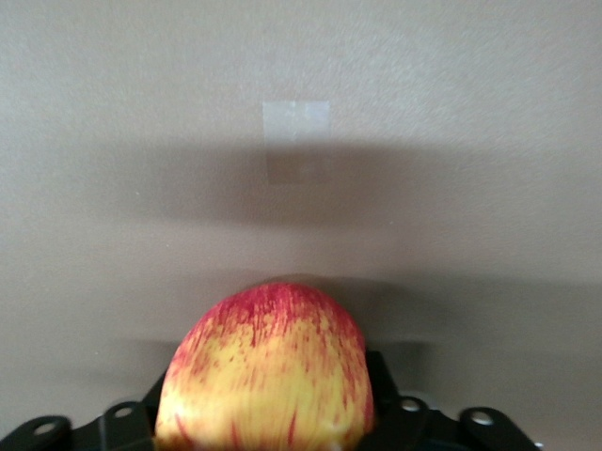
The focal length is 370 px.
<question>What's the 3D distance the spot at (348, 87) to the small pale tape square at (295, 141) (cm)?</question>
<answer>2.6cm</answer>
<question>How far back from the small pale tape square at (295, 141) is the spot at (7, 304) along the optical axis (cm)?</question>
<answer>2.6cm</answer>
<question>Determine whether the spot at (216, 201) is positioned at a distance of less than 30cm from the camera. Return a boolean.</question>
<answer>True</answer>
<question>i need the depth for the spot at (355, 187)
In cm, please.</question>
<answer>13.4cm</answer>
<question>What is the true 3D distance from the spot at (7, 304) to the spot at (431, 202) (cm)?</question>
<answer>18.2cm</answer>
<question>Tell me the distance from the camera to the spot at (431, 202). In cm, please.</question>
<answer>13.3cm</answer>
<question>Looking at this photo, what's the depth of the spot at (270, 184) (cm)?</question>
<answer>13.6cm</answer>
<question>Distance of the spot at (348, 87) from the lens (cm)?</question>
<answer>12.5cm</answer>
